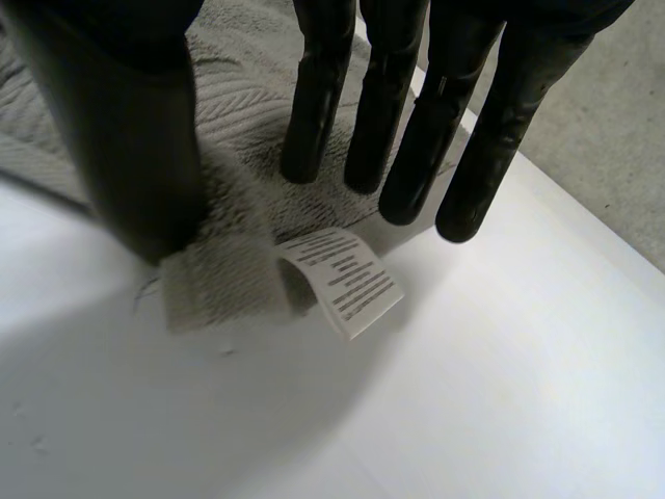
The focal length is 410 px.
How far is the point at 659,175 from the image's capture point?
0.480 m

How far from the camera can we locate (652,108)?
1.537 ft

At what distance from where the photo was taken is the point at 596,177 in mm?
516

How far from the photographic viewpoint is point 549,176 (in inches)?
21.43

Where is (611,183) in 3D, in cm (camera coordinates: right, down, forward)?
(35.5, -7.9, 50.9)

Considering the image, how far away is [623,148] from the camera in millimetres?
492

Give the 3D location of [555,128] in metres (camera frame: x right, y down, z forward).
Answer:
(0.294, -0.153, 0.528)

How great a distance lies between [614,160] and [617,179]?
2.4 cm

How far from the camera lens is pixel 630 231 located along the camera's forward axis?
20.06 inches

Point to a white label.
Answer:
[343,279]

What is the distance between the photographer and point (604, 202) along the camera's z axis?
0.518 meters

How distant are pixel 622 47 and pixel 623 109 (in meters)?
0.070

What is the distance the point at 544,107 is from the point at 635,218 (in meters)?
0.179

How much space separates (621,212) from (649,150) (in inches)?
3.09

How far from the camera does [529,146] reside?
54.9 cm
